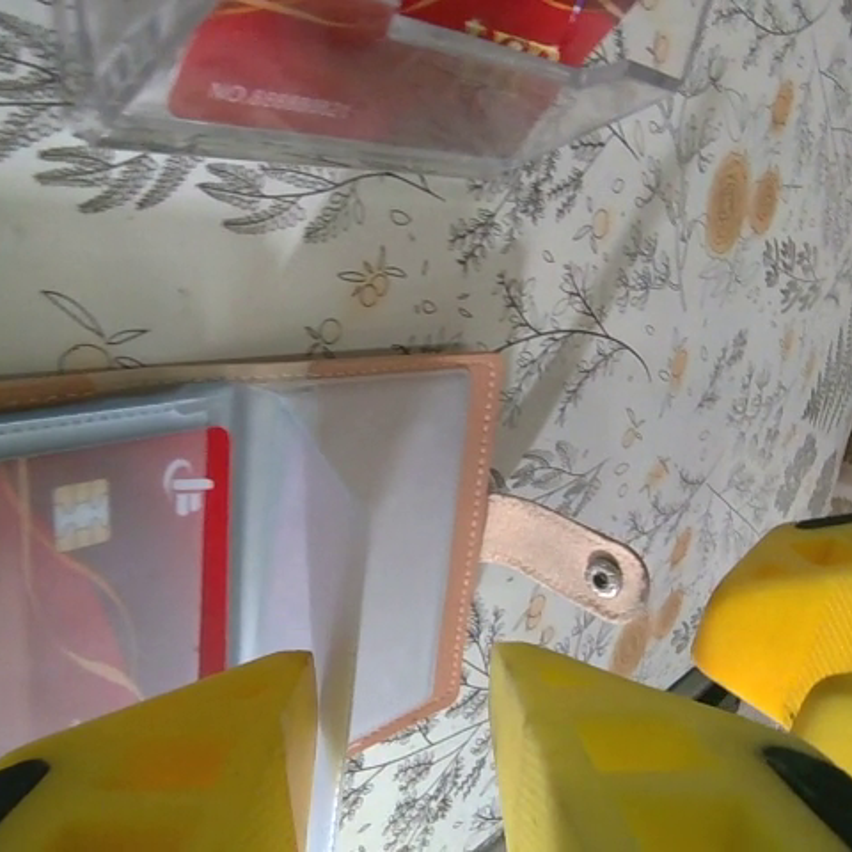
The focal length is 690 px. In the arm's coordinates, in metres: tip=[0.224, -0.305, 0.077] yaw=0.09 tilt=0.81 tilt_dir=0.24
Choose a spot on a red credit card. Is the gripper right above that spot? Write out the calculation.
Red credit card: at (52, 586)
Going straight down, the gripper lands at: (210, 555)
Gap right in the image ~ -0.028 m
Gap up in the image ~ 0.007 m (as if seen from straight overhead; perspective puts the point's pixel below the landing spot)
Image right, in the arm's axes = (cos(yaw), sin(yaw)) = (cos(0.09), sin(0.09)) = (0.996, 0.090)
Image up, in the arm's axes = (-sin(yaw), cos(yaw)) = (-0.090, 0.996)
Move = gap right * image right + gap up * image up = -0.028 * (0.996, 0.090) + 0.007 * (-0.090, 0.996) = (-0.029, 0.004) m
Target = tip + move = (0.224, -0.305) + (-0.029, 0.004) = (0.195, -0.301) m
Length of the move = sqrt((-0.029)**2 + 0.004**2) = 0.029 m
Lined up (within 0.02 m)? 0.029 >= 0.02, so no
